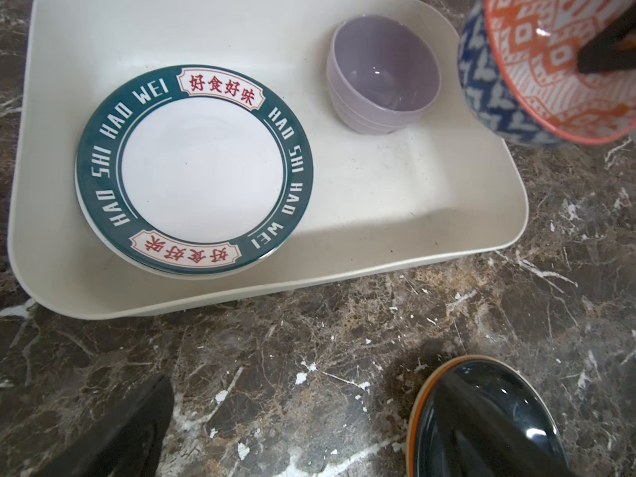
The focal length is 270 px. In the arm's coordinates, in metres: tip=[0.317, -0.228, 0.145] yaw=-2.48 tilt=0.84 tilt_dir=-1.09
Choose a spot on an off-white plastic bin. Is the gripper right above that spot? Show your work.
Off-white plastic bin: pixel (417, 197)
Where the gripper would land: (265, 366)
Error right in the picture ≈ 0.160 m
Error up in the picture ≈ 0.158 m
Picture right, in the arm's axes = (cos(yaw), sin(yaw)) = (cos(-2.48), sin(-2.48)) = (-0.789, -0.614)
Picture up, in the arm's axes = (-sin(yaw), cos(yaw)) = (0.614, -0.789)
Move = error right × picture right + error up × picture up = 0.160 × (-0.789, -0.614) + 0.158 × (0.614, -0.789) = (-0.029, -0.223) m
New position = tip + move = (0.317, -0.228) + (-0.029, -0.223) = (0.288, -0.451) m
Length of the move = √((-0.029)² + (-0.223)²) = 0.225 m
Lined up (within 0.02 m)? 0.225 ≥ 0.02, so no
